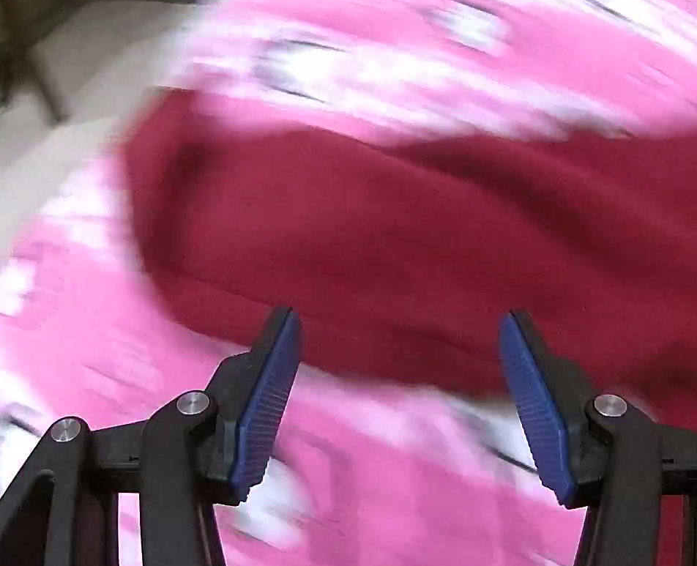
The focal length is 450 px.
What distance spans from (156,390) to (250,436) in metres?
0.111

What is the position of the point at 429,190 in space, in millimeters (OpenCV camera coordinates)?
(35, -40, 189)

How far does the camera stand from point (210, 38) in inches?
11.78

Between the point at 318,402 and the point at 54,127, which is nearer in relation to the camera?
the point at 318,402

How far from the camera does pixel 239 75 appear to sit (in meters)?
0.283

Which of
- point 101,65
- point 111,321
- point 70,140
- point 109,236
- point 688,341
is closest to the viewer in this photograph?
point 688,341

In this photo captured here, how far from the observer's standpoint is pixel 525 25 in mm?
227

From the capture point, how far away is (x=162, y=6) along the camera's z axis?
1.413 meters

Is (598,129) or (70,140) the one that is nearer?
(598,129)

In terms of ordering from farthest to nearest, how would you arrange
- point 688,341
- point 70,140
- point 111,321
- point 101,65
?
1. point 101,65
2. point 70,140
3. point 111,321
4. point 688,341

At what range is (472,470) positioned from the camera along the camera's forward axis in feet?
0.544

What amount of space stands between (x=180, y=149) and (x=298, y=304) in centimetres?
10.5

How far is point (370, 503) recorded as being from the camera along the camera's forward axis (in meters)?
0.162

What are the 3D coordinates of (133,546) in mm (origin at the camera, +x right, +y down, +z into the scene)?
(-89, 110, 147)

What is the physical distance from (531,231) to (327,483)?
13.4 centimetres

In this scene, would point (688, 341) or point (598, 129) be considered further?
point (598, 129)

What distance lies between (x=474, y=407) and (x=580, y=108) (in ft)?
0.542

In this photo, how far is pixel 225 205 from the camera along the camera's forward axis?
194mm

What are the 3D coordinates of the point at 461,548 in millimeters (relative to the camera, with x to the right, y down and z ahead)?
(41, 107, 153)

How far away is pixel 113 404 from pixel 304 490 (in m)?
0.085

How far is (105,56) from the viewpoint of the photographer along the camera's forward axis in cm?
127.6

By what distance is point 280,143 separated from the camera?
208mm

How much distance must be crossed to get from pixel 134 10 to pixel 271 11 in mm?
1671
